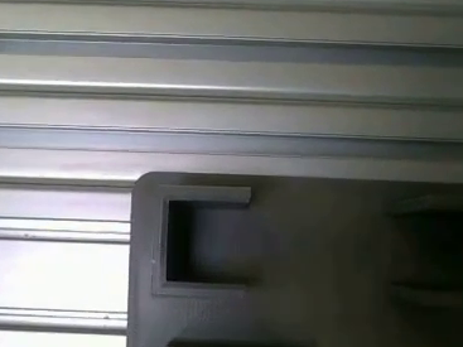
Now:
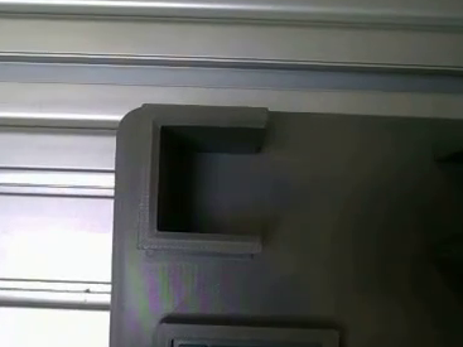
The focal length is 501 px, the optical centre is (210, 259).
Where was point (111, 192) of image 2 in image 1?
[127, 238]
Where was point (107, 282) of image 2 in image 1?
[124, 311]
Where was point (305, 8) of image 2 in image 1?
[286, 89]
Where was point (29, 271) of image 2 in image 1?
[60, 303]
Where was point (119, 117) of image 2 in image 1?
[134, 178]
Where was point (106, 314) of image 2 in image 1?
[123, 338]
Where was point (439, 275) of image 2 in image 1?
[393, 308]
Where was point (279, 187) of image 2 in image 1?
[263, 237]
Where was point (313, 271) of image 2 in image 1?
[291, 305]
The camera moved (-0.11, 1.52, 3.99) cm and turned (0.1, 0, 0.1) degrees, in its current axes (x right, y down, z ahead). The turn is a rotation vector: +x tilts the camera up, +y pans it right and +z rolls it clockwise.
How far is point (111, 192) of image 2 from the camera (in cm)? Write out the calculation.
In image 1: (127, 238)
Lens distortion: small
Without the rotation = (127, 238) rotated by (-0.1, 0, -0.1) degrees = (127, 239)
Disparity in y = 239 - 192 = 47 px
Pixels from centre = 239 - 259 = -20 px
Depth = (focal length * move down - pixels from centre * move ahead) / disparity = (501 * 1.52 - (-20) * 3.99) / 47 = (761.52 - (-79.8)) / 47 = 841.32 / 47 = 17.9 cm
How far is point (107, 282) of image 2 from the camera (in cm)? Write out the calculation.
In image 1: (124, 311)
Lens distortion: small
Without the rotation = (124, 311) rotated by (-0.1, 0, -0.1) degrees = (124, 312)
Disparity in y = 312 - 282 = 30 px
Pixels from centre = 312 - 259 = 53 px
Depth = (focal length * move down - pixels from centre * move ahead) / disparity = (501 * 1.52 - 53 * 3.99) / 30 = (761.52 - 211.47) / 30 = 550.05 / 30 = 18.3 cm
